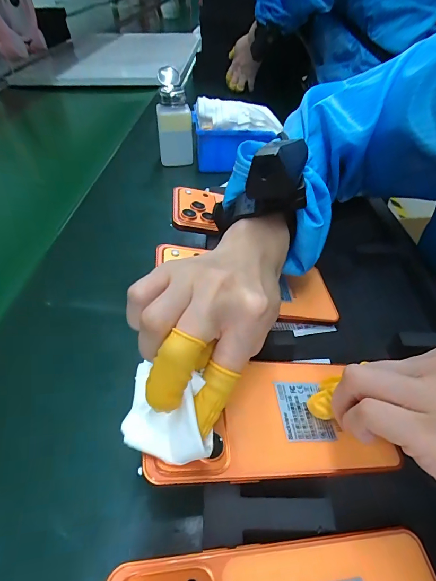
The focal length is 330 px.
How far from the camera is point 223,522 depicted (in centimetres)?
17.6

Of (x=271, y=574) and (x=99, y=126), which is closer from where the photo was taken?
(x=271, y=574)

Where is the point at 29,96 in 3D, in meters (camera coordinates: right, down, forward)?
(-0.467, -0.480, 0.819)

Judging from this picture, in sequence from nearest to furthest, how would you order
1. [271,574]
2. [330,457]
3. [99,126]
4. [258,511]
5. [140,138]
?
1. [271,574]
2. [258,511]
3. [330,457]
4. [140,138]
5. [99,126]

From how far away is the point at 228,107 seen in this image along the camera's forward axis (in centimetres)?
46.9

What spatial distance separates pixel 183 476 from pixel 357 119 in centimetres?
29.6

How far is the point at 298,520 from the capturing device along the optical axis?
0.177 m

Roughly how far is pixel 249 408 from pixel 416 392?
97mm

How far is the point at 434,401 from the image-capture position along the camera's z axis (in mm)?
152

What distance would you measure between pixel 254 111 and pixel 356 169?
0.234m

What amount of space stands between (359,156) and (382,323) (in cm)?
15.2

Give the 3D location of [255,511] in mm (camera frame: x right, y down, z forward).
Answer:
(20, 120, 179)

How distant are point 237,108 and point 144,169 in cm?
16.7

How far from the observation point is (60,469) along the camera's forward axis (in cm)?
22.3

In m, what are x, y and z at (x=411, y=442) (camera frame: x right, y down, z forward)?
(0.087, 0.068, 0.149)

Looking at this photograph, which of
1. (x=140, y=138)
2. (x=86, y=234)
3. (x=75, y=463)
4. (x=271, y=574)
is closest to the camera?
(x=271, y=574)

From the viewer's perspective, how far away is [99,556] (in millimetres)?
190

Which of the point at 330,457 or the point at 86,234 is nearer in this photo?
the point at 330,457

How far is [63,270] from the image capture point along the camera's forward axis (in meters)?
0.339

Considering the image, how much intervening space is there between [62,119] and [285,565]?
1049mm

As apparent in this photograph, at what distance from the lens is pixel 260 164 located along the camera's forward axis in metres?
0.213

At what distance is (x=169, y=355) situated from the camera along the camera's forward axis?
0.500 feet
